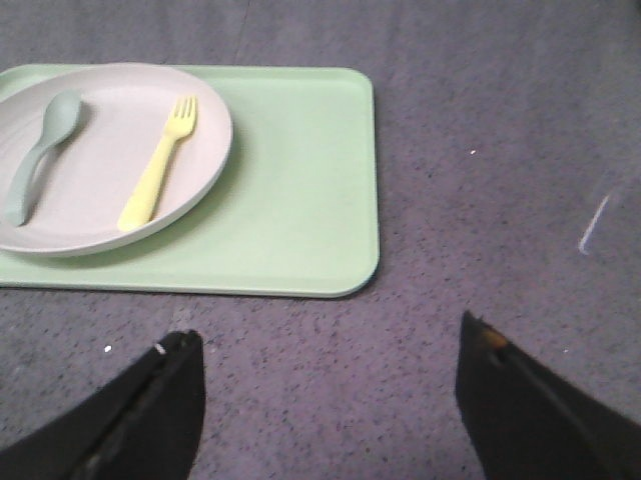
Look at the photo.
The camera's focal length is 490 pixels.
<question>would 10 cm of forward travel leave the gripper short of the cream-white round plate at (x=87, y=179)
Format: JSON</question>
<answer>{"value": true}</answer>
<question>Is the closest approach of the TCP's axis to the green tray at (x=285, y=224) within 4 cm? Format: JSON</question>
<answer>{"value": false}</answer>
<question>What side-to-side motion aligns the claw with the cream-white round plate (cm)? Format: JSON Use signs: + is right.</question>
<answer>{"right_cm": -19.3}</answer>
<question>how much do we translate the arm in the plane at right angles to the fingers to target the grey-green spoon
I need it in cm. Format: JSON Positive means right and down.</question>
<answer>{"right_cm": -23.1, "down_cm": -0.7}</answer>
<question>Is the fork less than 20 cm away from the gripper tips or not? Format: JSON</question>
<answer>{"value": false}</answer>
